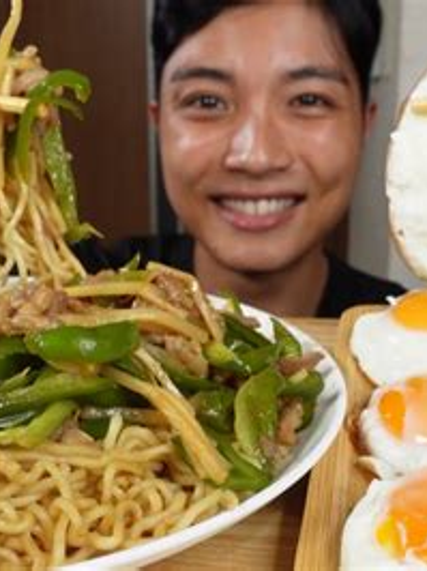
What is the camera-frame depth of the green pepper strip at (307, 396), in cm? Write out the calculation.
Opposite edges: (319, 373), (299, 427)
Physical span across the line of sight ≈ 2.3 cm
Apparent span = √((319 - 299)² + (427 - 373)²) = 58 px
Focal length ≈ 1200 px
Depth = focal length · physical span / apparent span = 1200 · 2.3 / 58 = 47.6 cm
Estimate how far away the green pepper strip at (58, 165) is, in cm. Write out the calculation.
Opposite edges: (62, 69), (67, 240)
Physical span across the line of sight ≈ 6.9 cm
Apparent span = √((67 - 62)² + (240 - 69)²) = 171 px
Depth = focal length · physical span / apparent span = 1200 · 6.9 / 171 = 48.4 cm
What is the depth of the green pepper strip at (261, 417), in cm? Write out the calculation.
Opposite edges: (269, 366), (255, 467)
Physical span across the line of sight ≈ 3.7 cm
Apparent span = √((269 - 255)² + (467 - 366)²) = 102 px
Depth = focal length · physical span / apparent span = 1200 · 3.7 / 102 = 43.5 cm
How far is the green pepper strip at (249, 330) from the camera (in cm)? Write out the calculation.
Opposite edges: (224, 325), (271, 344)
Physical span across the line of sight ≈ 2.1 cm
Apparent span = √((271 - 224)² + (344 - 325)²) = 51 px
Depth = focal length · physical span / apparent span = 1200 · 2.1 / 51 = 49.4 cm
